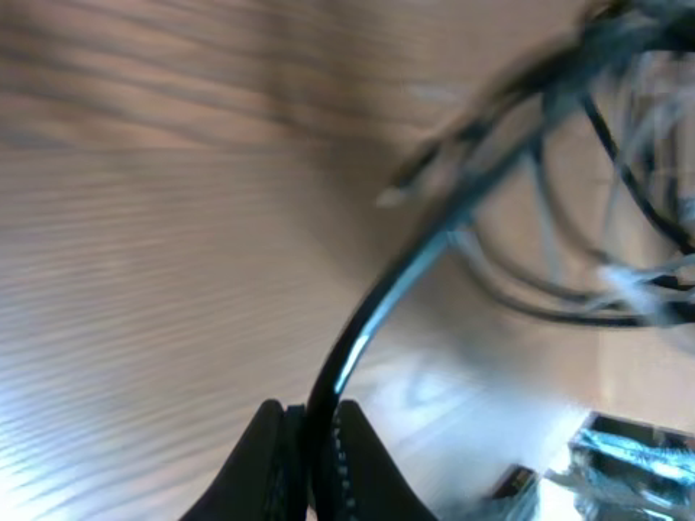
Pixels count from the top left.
> What is the direct line distance between the surface at (500, 469) and the surface at (364, 145)?
About 42.0 centimeters
> How far off is the surface at (313, 342) from whoever took this picture?
About 31.3 centimeters
> At what distance from the camera does the surface at (96, 400) appear?
About 20.6 centimeters
> How far would I have to move to get from the surface at (96, 400) to the surface at (452, 345) in a straight line?
About 33.0 centimeters
